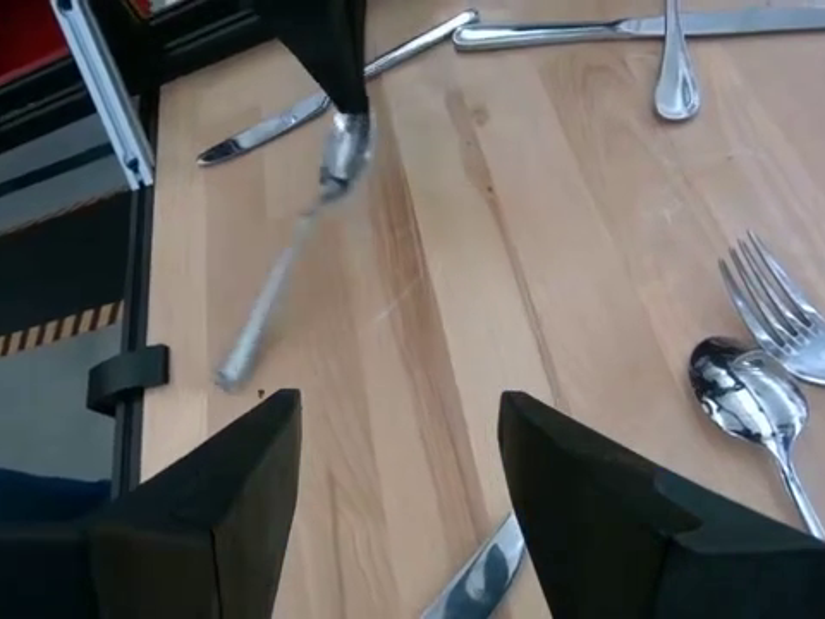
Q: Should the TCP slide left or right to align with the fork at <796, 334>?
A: From what I can see, right.
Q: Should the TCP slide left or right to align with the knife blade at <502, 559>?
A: From what I can see, right.
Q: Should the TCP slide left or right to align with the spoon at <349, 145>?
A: From what I can see, left.
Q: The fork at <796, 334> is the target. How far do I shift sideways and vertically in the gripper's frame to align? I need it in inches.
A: Move 7.0 inches right and 1.4 inches down.
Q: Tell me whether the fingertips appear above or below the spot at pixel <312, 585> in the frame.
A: The fingertips appear above the spot at pixel <312, 585> in the frame.
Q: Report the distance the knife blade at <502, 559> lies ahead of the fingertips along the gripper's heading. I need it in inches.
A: Roughly 3.4 inches ahead of the tips.
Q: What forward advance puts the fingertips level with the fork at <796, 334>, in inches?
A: Around 4.7 inches to go.
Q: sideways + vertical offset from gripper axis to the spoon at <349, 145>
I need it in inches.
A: Move 0.4 inches left and 1.3 inches up.
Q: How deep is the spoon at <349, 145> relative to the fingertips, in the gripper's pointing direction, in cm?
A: 23.2 centimeters from the fingertips.
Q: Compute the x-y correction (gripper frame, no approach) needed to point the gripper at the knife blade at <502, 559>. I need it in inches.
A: Shift 2.1 inches right and 4.9 inches down.
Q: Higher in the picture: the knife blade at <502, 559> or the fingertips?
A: In the picture, the fingertips appear higher than the knife blade at <502, 559>.
